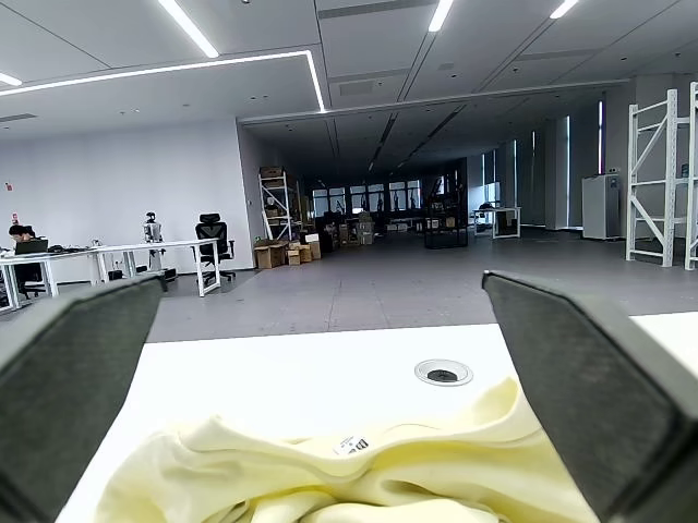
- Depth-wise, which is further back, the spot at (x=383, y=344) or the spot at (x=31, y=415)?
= spot at (x=383, y=344)
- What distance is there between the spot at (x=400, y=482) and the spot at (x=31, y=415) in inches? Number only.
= 7.2
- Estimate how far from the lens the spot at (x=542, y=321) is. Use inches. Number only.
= 2.7
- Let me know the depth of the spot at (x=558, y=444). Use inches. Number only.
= 2.7
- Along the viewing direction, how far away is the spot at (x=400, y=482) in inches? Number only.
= 7.5
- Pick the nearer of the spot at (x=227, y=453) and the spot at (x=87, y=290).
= spot at (x=87, y=290)
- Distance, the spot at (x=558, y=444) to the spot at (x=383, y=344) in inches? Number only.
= 16.4
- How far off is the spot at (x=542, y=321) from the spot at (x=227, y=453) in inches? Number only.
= 7.8
